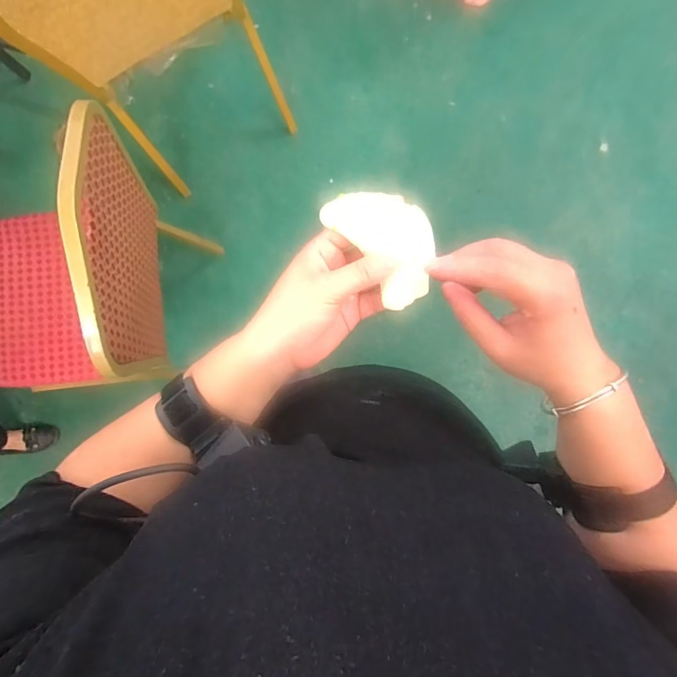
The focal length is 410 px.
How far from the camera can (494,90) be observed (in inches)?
52.29

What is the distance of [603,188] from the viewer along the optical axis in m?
1.29

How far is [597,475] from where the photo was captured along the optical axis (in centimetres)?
30.3

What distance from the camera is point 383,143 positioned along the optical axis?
136.6 centimetres

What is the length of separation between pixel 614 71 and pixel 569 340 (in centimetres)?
152.4

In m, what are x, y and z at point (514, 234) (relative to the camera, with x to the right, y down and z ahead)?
(0.570, -0.337, 1.329)

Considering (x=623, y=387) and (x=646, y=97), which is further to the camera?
(x=646, y=97)

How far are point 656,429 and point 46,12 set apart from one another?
1801mm

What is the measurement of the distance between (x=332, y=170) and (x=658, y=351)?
1186 mm

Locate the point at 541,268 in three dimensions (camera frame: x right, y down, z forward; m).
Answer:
(0.129, -0.045, 0.261)

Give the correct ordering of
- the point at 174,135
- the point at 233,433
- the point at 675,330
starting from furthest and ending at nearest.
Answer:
1. the point at 174,135
2. the point at 675,330
3. the point at 233,433

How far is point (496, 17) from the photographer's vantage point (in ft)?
4.32

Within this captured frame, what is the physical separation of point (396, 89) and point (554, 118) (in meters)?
0.52

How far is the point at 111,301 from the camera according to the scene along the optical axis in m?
0.60

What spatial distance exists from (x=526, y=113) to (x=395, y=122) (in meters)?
0.42

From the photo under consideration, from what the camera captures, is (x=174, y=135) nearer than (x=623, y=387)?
No

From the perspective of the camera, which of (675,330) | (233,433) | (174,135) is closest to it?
(233,433)

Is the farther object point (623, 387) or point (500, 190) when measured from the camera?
point (500, 190)

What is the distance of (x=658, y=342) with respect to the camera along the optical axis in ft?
4.16

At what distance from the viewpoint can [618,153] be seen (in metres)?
1.28

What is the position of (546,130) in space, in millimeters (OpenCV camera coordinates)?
(671, -671, 1321)

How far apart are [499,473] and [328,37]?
5.038 ft

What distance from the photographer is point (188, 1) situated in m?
0.82
